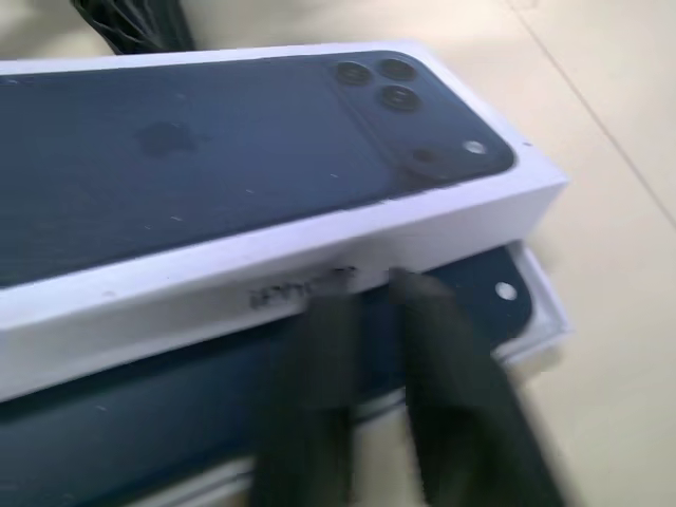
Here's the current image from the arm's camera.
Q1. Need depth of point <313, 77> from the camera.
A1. Roughly 13.7 centimeters

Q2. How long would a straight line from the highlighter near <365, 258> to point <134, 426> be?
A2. I'd need a view that shows the highlighter, and this one doesn't.

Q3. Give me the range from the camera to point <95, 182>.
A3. Roughly 9.1 centimeters

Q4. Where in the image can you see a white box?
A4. <538, 314>

